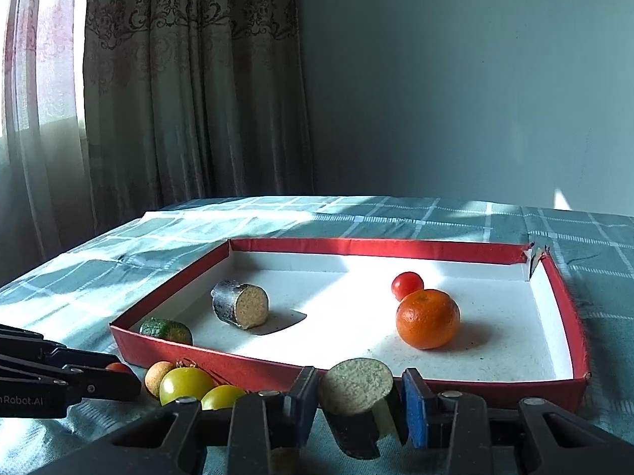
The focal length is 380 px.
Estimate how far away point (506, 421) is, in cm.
8.3
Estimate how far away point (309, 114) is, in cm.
132.6
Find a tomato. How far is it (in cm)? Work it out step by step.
Location: (409, 278)
Edge pixels: (391, 292), (420, 276)
Size in pixels = sqrt((420 - 391)**2 + (292 - 276)**2) = 33 px
True size ~ 2.6 cm
Depth = focal length * true size / size in pixels = 380 * 2.6 / 33 = 29.9 cm
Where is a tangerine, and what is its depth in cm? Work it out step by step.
Location: (429, 316)
Edge pixels: (395, 319), (459, 319)
Size in pixels = 459 - 395 = 64 px
True size ~ 4.3 cm
Depth = focal length * true size / size in pixels = 380 * 4.3 / 64 = 25.5 cm
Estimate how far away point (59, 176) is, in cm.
72.6
